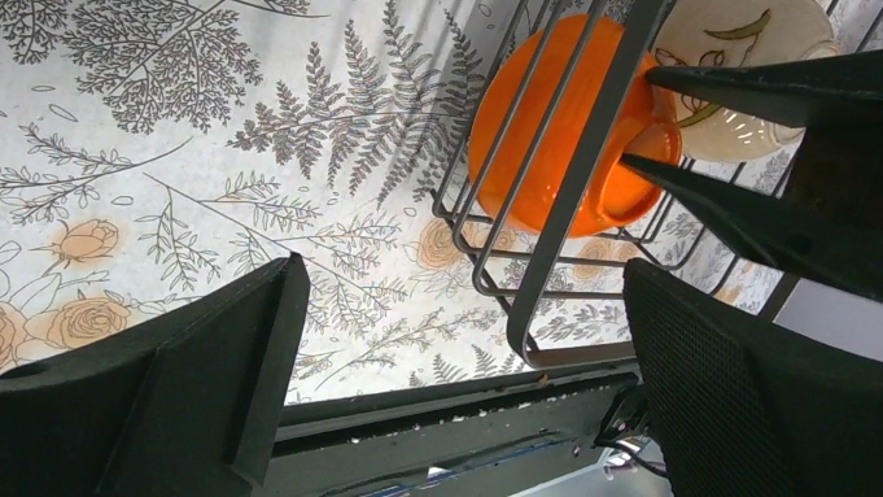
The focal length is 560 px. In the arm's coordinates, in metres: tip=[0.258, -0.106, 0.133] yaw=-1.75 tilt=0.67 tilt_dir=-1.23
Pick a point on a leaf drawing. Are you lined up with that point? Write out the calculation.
Leaf drawing: at (158, 48)
Spot straight below the gripper: (297, 107)
Gap right in the picture: about -0.045 m
Gap up in the picture: about 0.034 m
Picture right, in the arm's axes = (cos(yaw), sin(yaw)) = (cos(-1.75), sin(-1.75)) = (-0.178, -0.984)
Picture up, in the arm's axes = (-sin(yaw), cos(yaw)) = (0.984, -0.178)
Move = gap right * picture right + gap up * picture up = -0.045 * (-0.178, -0.984) + 0.034 * (0.984, -0.178) = (0.041, 0.038) m
Goal = tip + move = (0.258, -0.106) + (0.041, 0.038) = (0.299, -0.068) m
Length of the move = sqrt(0.041^2 + 0.038^2) = 0.056 m
Lined up (within 0.02 m)? 0.056 >= 0.02, so no
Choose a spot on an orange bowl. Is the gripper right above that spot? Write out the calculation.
Orange bowl: at (621, 195)
Spot straight below the gripper: (297, 107)
Gap right in the picture: about 0.117 m
Gap up in the picture: about -0.043 m
Picture right, in the arm's axes = (cos(yaw), sin(yaw)) = (cos(-1.75), sin(-1.75)) = (-0.178, -0.984)
Picture up, in the arm's axes = (-sin(yaw), cos(yaw)) = (0.984, -0.178)
Move = gap right * picture right + gap up * picture up = 0.117 * (-0.178, -0.984) + (-0.043) * (0.984, -0.178) = (-0.063, -0.107) m
Goal = tip + move = (0.258, -0.106) + (-0.063, -0.107) = (0.195, -0.213) m
Length of the move = sqrt((-0.063)^2 + (-0.107)^2) = 0.124 m
Lined up (within 0.02 m)? 0.124 >= 0.02, so no
